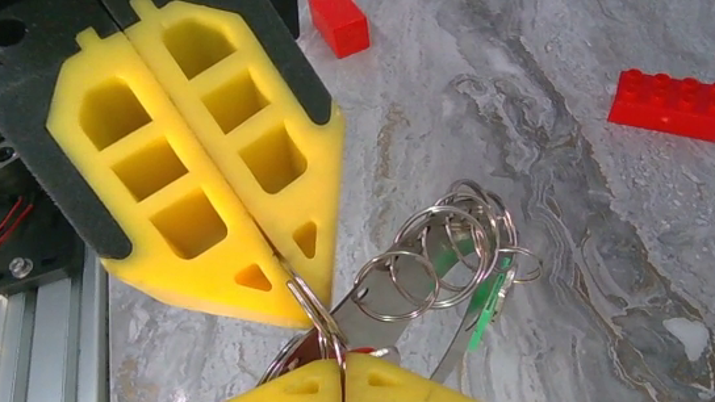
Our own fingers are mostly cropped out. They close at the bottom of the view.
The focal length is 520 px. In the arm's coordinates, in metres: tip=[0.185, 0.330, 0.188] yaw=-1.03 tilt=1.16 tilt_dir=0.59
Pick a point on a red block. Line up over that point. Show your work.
Red block: at (686, 107)
Going straight down, the gripper lands: below the picture
Offset right in the picture ≈ 0.200 m
Offset up in the picture ≈ 0.205 m
Picture right, in the arm's axes = (cos(yaw), sin(yaw)) = (cos(-1.03), sin(-1.03)) = (0.515, -0.857)
Picture up, in the arm's axes = (-sin(yaw), cos(yaw)) = (0.857, 0.515)
Move = offset right × picture right + offset up × picture up = 0.200 × (0.515, -0.857) + 0.205 × (0.857, 0.515) = (0.279, -0.066) m
Goal = tip + move = (0.185, 0.330) + (0.279, -0.066) = (0.464, 0.264) m
Distance to move = √(0.279² + (-0.066)²) = 0.287 m
Already lined up (within 0.02 m)? 0.287 ≥ 0.02, so no
